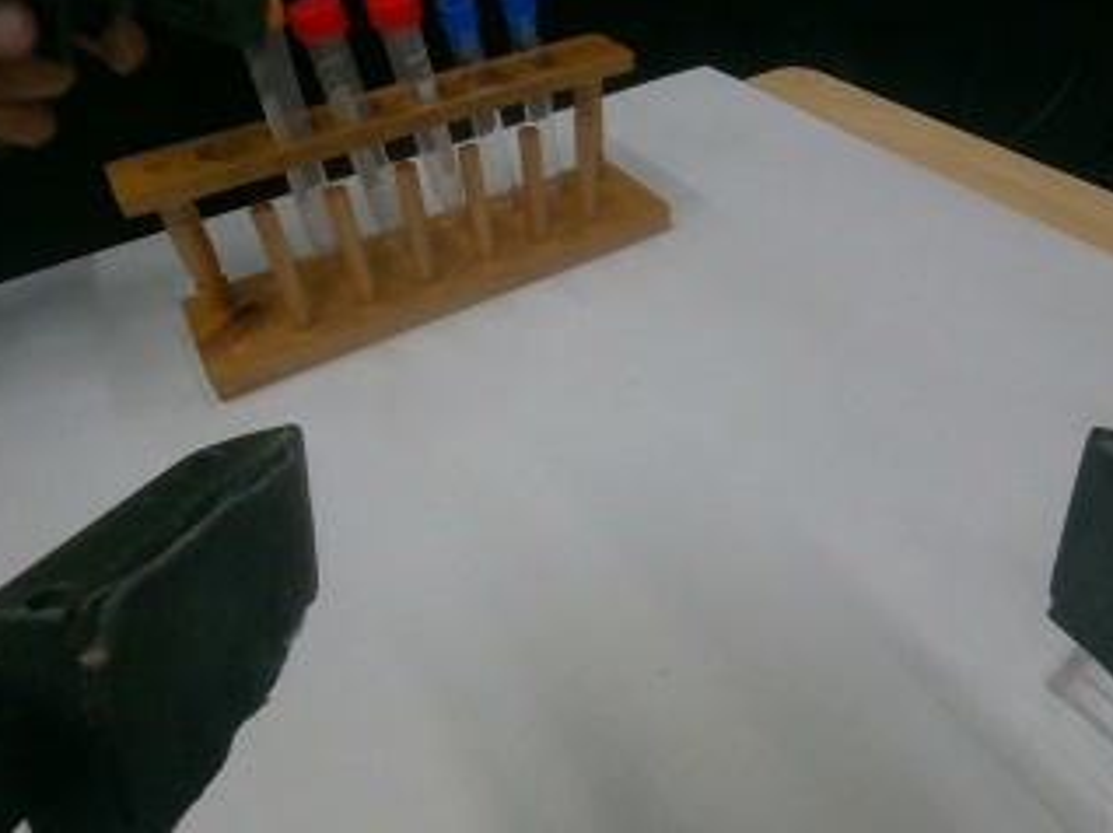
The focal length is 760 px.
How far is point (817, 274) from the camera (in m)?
0.378
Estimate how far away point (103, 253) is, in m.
0.425
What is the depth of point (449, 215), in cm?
39.9
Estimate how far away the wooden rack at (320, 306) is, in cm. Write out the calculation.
Actual span ≈ 20.0 cm
Edge pixels: (189, 275), (598, 152)
Span in the image = √((598 − 189)² + (275 − 152)²) = 427 px
Distance from the camera = focal length × actual span ÷ span in the image = 760 × 20.0 ÷ 427 = 35.6 cm
